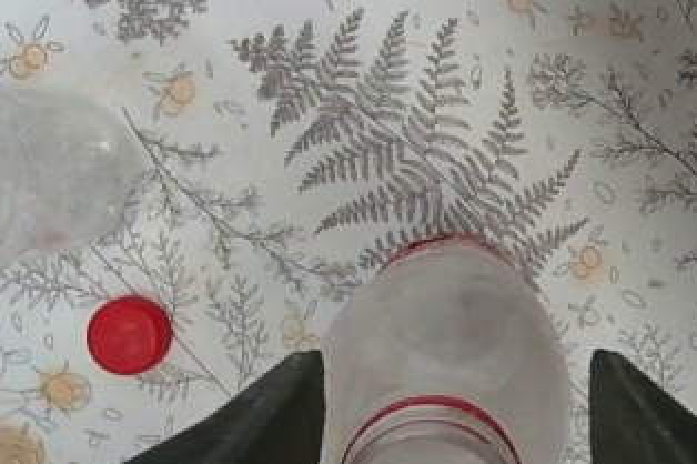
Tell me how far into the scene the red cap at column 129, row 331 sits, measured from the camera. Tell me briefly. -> 35.1 cm from the camera.
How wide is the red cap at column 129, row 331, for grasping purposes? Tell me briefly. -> Around 3.3 cm, I'd say.
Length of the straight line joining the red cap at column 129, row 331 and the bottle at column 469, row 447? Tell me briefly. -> Estimated: 25.0 cm.
